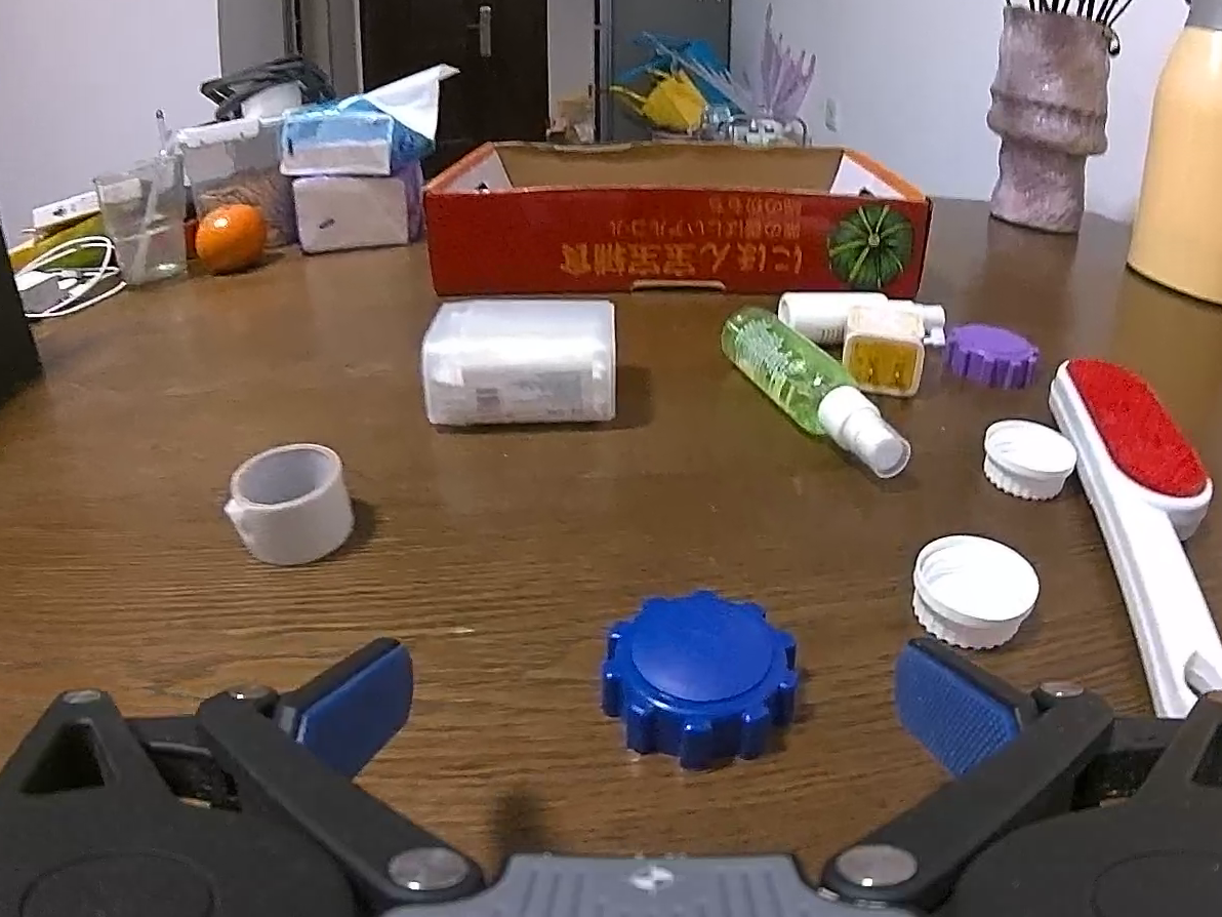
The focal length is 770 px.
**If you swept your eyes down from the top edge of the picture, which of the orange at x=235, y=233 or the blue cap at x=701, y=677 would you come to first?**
the orange

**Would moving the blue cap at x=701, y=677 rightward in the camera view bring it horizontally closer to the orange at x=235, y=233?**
no

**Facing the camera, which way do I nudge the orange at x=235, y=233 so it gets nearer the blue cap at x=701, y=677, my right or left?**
left

